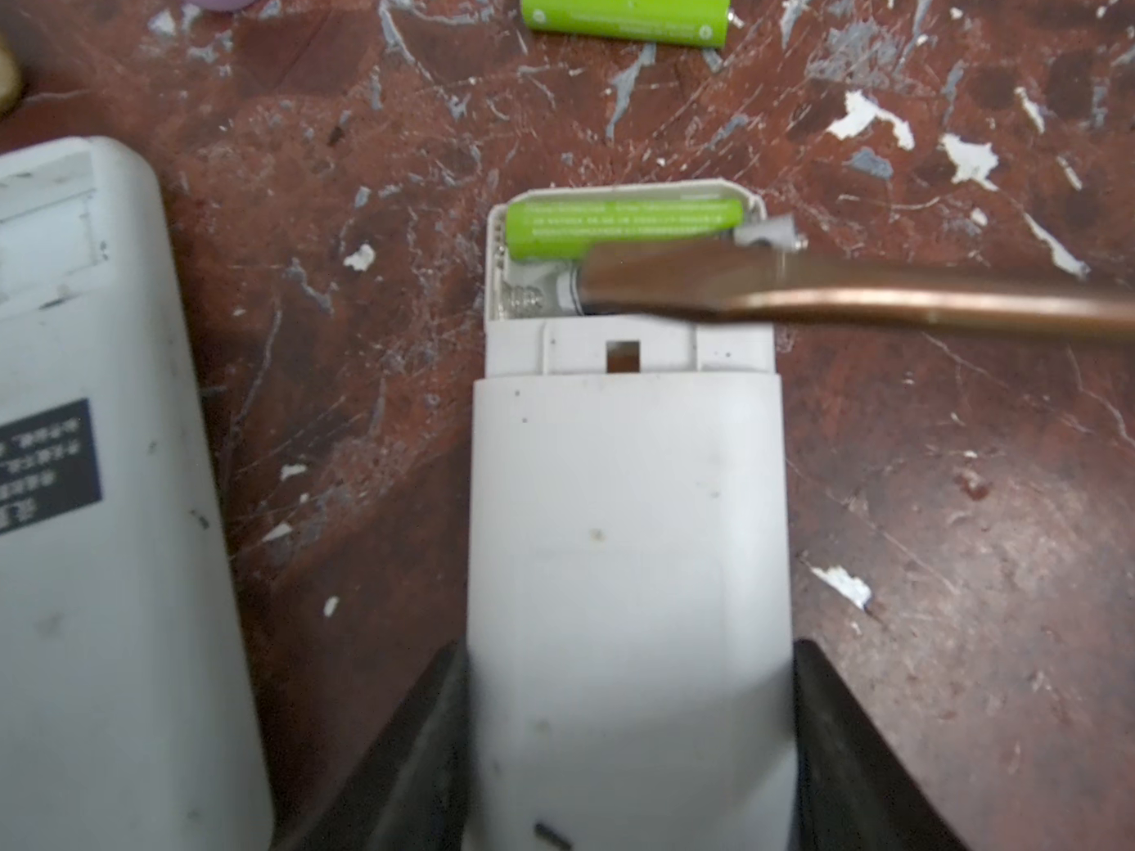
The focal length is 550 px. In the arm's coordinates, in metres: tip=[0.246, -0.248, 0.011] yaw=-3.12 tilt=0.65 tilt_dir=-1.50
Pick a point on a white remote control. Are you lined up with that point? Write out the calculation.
White remote control: at (624, 538)
Where the gripper would land if lowered straight down: (633, 681)
Error right in the picture ≈ -0.001 m
Error up in the picture ≈ 0.023 m
Picture right, in the arm's axes = (cos(yaw), sin(yaw)) = (cos(-3.12), sin(-3.12)) = (-1.000, -0.022)
Picture up, in the arm's axes = (-sin(yaw), cos(yaw)) = (0.022, -1.000)
Move = error right * picture right + error up * picture up = -0.001 * (-1.000, -0.022) + 0.023 * (0.022, -1.000) = (0.002, -0.023) m
Goal = tip + move = (0.246, -0.248) + (0.002, -0.023) = (0.248, -0.271) m
Distance to move = sqrt(0.002^2 + (-0.023)^2) = 0.023 m
Lined up (within 0.02 m)? 0.023 >= 0.02, so no
